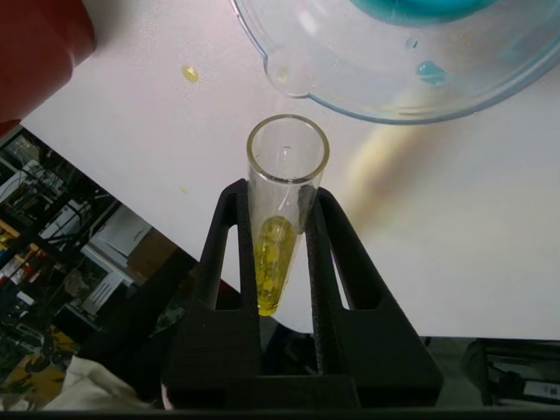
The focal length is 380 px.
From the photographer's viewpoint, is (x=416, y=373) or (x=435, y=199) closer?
(x=416, y=373)

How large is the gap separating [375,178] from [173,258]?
1.884 m

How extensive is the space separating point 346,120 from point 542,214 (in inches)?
3.64

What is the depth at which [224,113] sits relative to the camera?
0.223 metres

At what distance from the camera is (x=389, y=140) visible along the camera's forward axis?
0.589 feet

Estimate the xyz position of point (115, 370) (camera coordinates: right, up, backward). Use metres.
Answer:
(-0.686, -0.669, -1.507)

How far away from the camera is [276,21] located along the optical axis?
4.74 inches

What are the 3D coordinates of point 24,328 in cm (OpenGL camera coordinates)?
(-157.2, -73.1, -217.0)

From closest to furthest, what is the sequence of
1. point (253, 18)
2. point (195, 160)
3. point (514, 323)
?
1. point (253, 18)
2. point (514, 323)
3. point (195, 160)

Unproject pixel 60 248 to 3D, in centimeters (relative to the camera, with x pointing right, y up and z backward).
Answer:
(-123.9, -21.6, -201.9)

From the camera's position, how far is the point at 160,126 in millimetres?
272

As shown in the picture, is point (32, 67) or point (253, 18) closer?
point (253, 18)

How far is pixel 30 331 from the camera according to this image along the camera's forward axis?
7.168 ft

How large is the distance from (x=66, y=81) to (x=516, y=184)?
0.247m

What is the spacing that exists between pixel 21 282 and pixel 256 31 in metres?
2.210

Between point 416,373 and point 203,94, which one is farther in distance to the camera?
point 203,94

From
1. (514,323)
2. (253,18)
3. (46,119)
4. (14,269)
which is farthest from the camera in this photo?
(14,269)

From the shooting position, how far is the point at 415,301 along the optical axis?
0.279m

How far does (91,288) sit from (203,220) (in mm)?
2665

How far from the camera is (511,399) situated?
11.26 inches

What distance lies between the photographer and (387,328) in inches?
3.16

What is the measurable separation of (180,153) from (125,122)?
5.6 centimetres

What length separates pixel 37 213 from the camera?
98.21 inches
